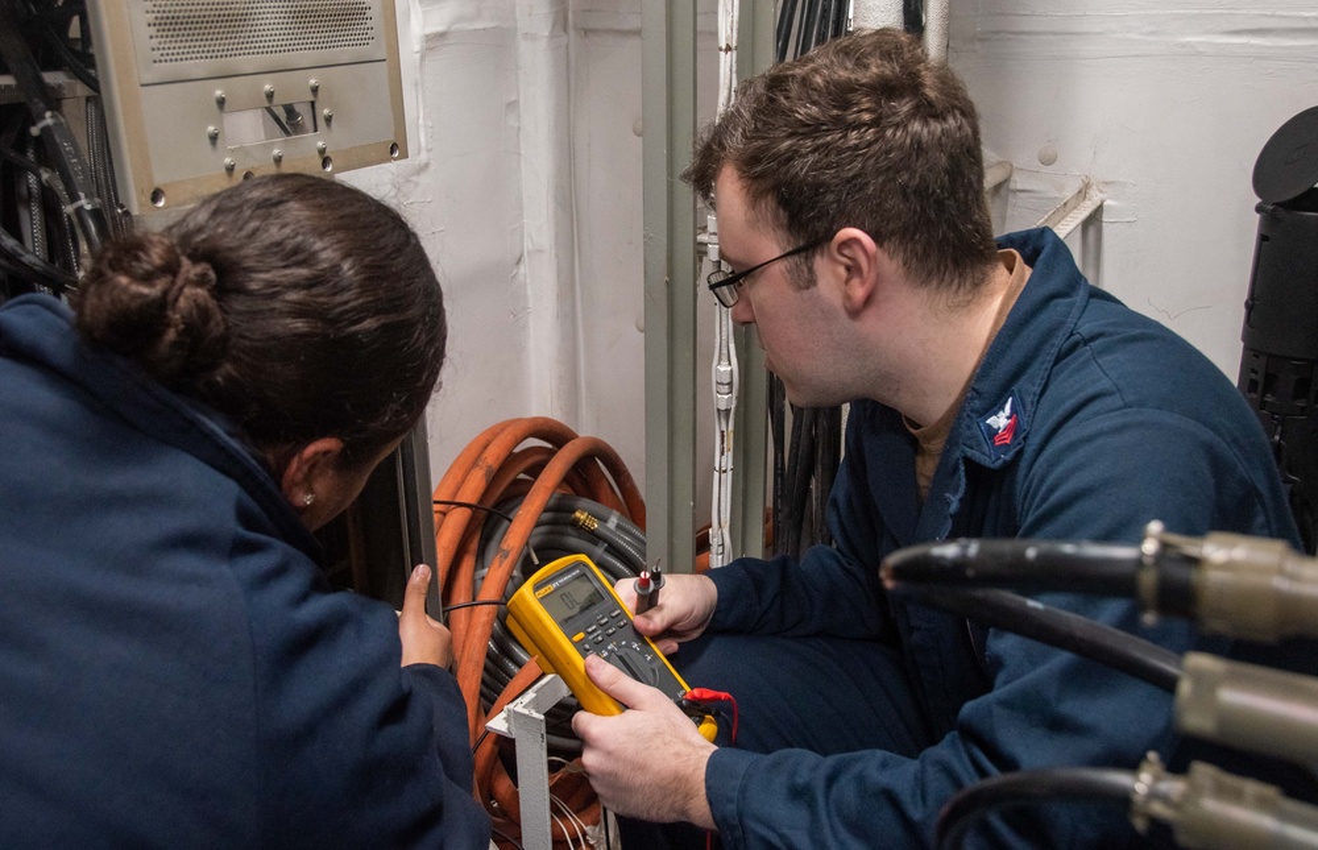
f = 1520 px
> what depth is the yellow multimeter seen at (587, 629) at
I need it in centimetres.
approximately 118.2 centimetres
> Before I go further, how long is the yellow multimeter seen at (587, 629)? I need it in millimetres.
approximately 189 millimetres
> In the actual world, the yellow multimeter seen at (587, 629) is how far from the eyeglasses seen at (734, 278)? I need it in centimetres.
approximately 30.0 centimetres
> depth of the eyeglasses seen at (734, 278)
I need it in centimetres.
approximately 120.8 centimetres
